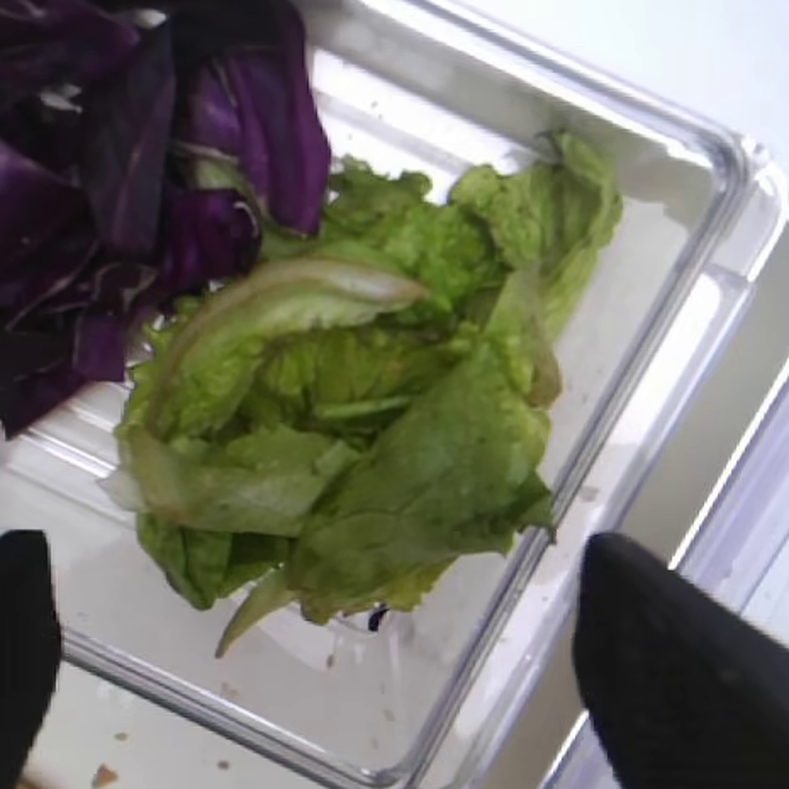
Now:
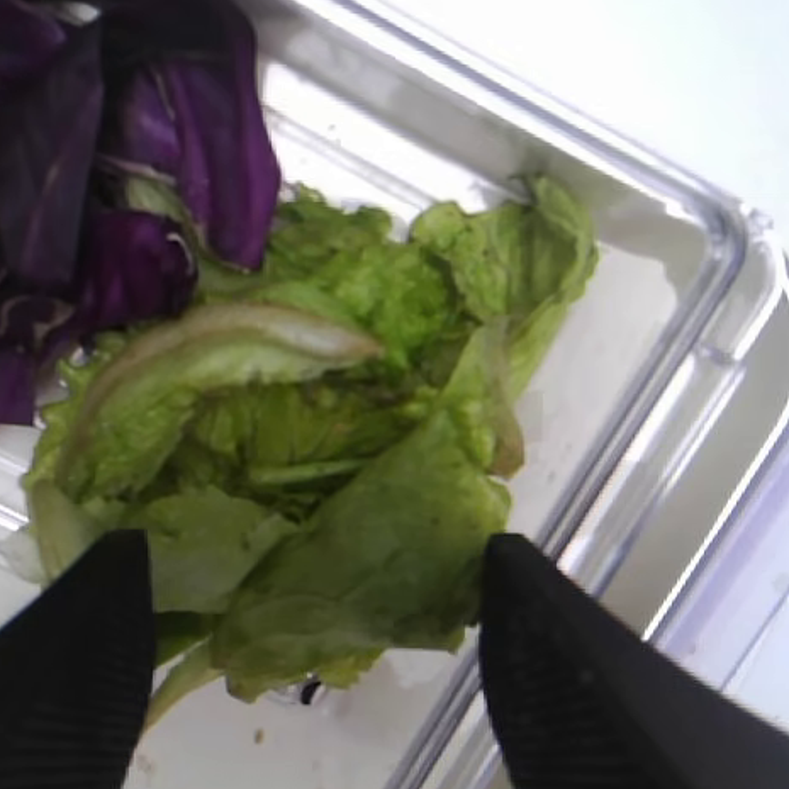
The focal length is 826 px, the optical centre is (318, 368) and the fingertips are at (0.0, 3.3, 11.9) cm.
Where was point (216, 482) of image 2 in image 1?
[285, 423]
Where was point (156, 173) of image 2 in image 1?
[222, 155]
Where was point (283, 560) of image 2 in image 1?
[347, 484]
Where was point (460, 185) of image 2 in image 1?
[495, 152]
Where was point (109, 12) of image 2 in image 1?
[177, 14]
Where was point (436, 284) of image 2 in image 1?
[476, 240]
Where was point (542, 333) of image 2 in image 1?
[574, 278]
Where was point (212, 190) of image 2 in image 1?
[271, 165]
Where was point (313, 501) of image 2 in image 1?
[372, 432]
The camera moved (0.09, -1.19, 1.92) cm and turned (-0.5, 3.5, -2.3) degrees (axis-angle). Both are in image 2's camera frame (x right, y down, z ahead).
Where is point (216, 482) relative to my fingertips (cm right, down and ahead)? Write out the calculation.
Same point in image 1: (285, 423)
Lens distortion: small
Corrected for the turn = (285, 423) rotated by (0.5, -3.5, 2.3) degrees = (232, 414)
Disparity in y = 414 - 482 = -68 px
Pixels from centre = 414 - 368 = 46 px
Depth = (focal length * move down - pixels from centre * move ahead) / disparity = (826 * (-1.19) - 46 * 1.92) / (-68) = (-982.94 - 88.32) / (-68) = -1071.26 / (-68) = 15.8 cm
Right of the camera = (x - centre x) * depth / focal length = (216 - 318) * 15.8 / 826 = -2.0 cm
Down from the camera = (y - centre y) * depth / focal length = (482 - 368) * 15.8 / 826 = 2.2 cm
From the fingertips = (right, down, depth) - fingertips = (-2.0, 2.2, 15.8) - (0.0, 3.3, 11.9) = (-2.0, -1.1, 3.9) cm
Between the fingers? no
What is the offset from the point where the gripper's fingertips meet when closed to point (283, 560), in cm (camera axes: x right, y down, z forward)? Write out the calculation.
Same point in image 1: (347, 484)
Lens distortion: small
Corrected for the turn = (347, 484) rotated by (0.5, -3.5, 2.3) degrees = (292, 477)
Disparity in y = 477 - 560 = -83 px
Pixels from centre = 477 - 368 = 109 px
Depth = (focal length * move down - pixels from centre * move ahead) / disparity = (826 * (-1.19) - 109 * 1.92) / (-83) = (-982.94 - 209.28) / (-83) = -1192.22 / (-83) = 14.4 cm
Right of the camera = (x - centre x) * depth / focal length = (283 - 318) * 14.4 / 826 = -0.6 cm
Down from the camera = (y - centre y) * depth / focal length = (560 - 368) * 14.4 / 826 = 3.3 cm
From the fingertips = (right, down, depth) - fingertips = (-0.6, 3.3, 14.4) - (0.0, 3.3, 11.9) = (-0.6, 0.0, 2.5) cm
Between the fingers? no
